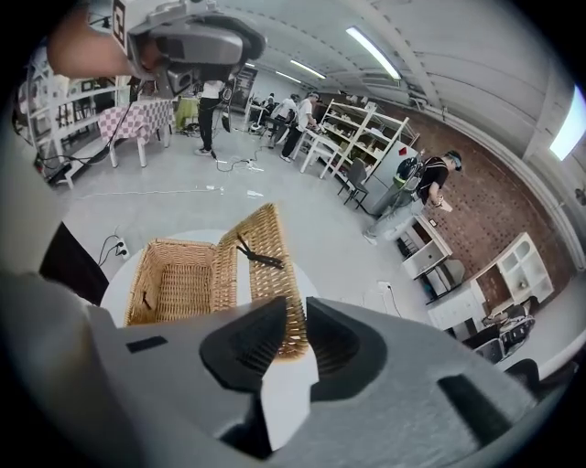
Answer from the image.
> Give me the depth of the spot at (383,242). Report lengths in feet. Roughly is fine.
7 feet
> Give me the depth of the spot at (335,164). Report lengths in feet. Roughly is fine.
12 feet
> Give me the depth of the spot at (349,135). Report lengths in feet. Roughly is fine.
10 feet
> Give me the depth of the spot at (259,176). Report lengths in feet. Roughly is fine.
7 feet
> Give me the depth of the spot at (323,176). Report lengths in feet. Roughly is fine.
10 feet
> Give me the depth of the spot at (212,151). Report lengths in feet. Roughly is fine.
6 feet
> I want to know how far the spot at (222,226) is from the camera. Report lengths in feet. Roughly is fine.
4 feet
